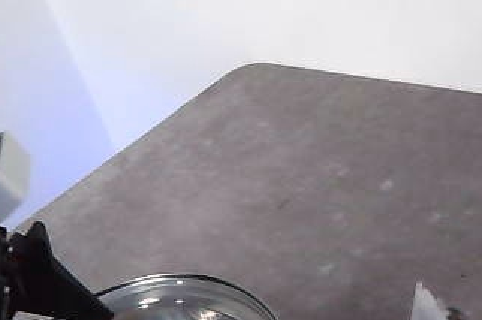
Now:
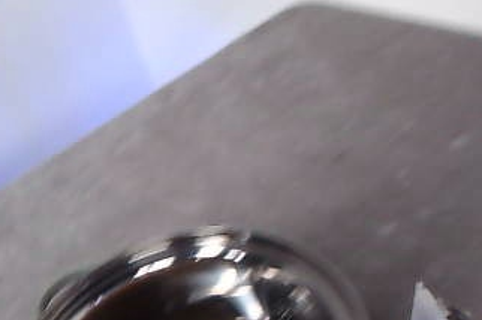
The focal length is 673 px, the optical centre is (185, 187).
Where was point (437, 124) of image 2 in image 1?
[368, 169]
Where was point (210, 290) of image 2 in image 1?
out of view
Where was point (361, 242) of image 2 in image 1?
[303, 283]
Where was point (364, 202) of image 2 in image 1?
[305, 245]
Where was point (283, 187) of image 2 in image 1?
[232, 237]
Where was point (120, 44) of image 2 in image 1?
[83, 113]
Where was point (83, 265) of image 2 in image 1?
out of view
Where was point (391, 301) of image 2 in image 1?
out of view
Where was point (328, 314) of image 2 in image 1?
out of view
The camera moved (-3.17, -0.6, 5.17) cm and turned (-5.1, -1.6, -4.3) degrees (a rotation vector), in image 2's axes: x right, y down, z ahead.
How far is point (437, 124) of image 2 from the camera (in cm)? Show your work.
Same point in image 1: (368, 169)
Lens distortion: small
Without the rotation = (368, 169) rotated by (5.1, 1.6, 4.3) degrees = (393, 123)
Shift in x = 393 - 437 = -44 px
Pixels from centre = 393 - 185 = 208 px
Depth = (focal length * move right - pixels from centre * move ahead) / shift = (673 * (-3.17) - 208 * 5.17) / (-44) = (-2133.41 - 1075.36) / (-44) = -3208.77 / (-44) = 72.9 cm
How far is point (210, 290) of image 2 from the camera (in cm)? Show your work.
Same point in image 1: out of view, so can't triangulate
Depth by eye ≈ 50.9 cm
